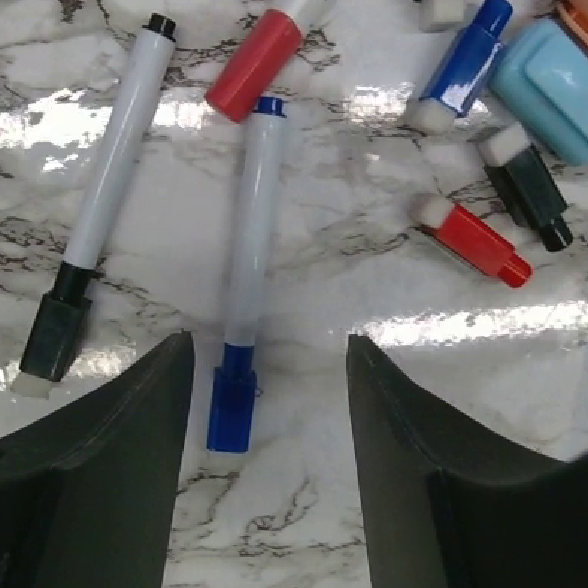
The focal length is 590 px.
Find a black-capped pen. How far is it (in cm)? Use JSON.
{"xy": [106, 194], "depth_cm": 16.1}
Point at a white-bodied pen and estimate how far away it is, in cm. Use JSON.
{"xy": [252, 233], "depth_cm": 17.1}
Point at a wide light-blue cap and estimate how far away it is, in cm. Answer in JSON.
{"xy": [560, 90], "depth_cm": 15.9}
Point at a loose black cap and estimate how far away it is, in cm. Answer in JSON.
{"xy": [526, 187], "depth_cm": 17.0}
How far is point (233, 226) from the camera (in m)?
0.17
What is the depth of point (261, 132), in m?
0.16
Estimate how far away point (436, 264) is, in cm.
18.4
